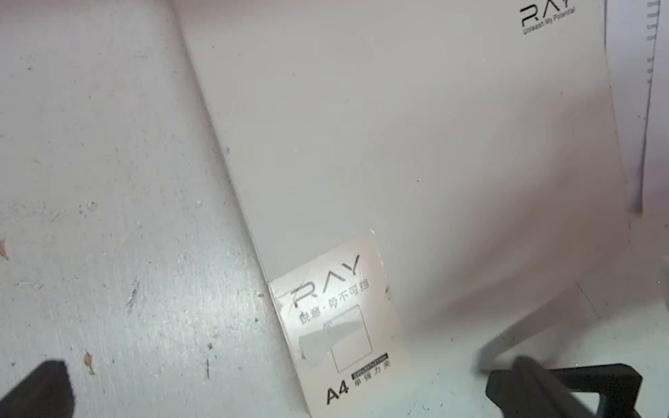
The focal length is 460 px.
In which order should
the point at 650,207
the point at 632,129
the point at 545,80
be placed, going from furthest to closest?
1. the point at 650,207
2. the point at 632,129
3. the point at 545,80

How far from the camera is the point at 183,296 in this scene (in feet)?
0.726

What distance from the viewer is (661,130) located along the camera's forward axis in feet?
1.061

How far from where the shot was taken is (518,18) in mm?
255

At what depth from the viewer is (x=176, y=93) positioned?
0.192 meters

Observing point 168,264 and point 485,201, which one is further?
point 485,201

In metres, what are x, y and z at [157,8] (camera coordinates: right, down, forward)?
(-0.076, -0.081, 0.179)

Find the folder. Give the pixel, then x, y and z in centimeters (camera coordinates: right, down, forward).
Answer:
(364,49), at (1.4, -7.5, 22.2)

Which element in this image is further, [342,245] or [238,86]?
[342,245]

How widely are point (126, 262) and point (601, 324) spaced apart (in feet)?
1.023

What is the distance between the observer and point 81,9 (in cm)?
16.8

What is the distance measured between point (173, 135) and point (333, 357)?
143mm

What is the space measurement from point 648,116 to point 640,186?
4.4 centimetres

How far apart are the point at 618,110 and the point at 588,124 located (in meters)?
0.025

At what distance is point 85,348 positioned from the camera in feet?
0.688

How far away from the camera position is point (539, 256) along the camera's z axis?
1.008 feet

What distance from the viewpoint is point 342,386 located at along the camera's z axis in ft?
0.895

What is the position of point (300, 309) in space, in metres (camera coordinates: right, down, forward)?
(-0.020, 0.047, 0.248)
